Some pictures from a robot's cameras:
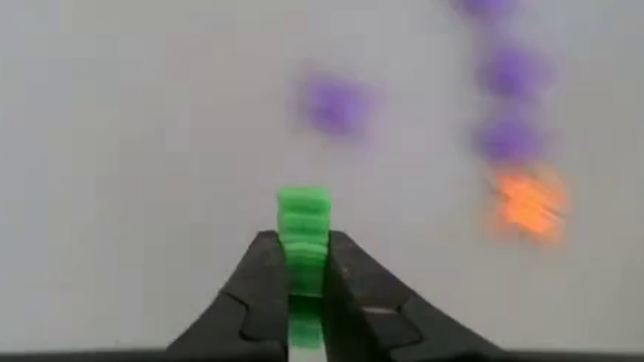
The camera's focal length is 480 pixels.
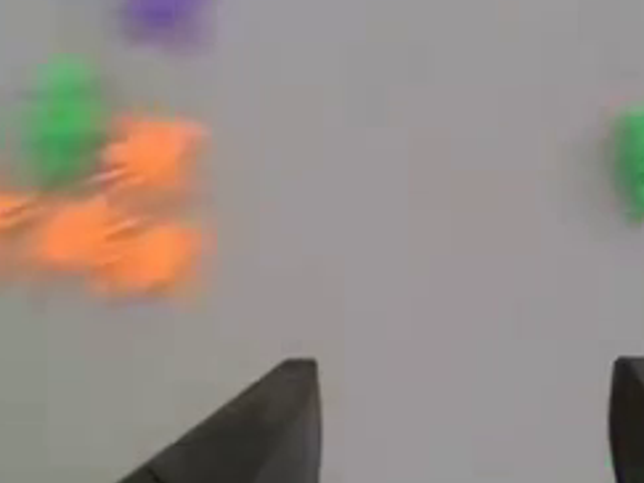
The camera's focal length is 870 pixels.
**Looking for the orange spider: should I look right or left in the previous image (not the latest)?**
right

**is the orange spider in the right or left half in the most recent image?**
left

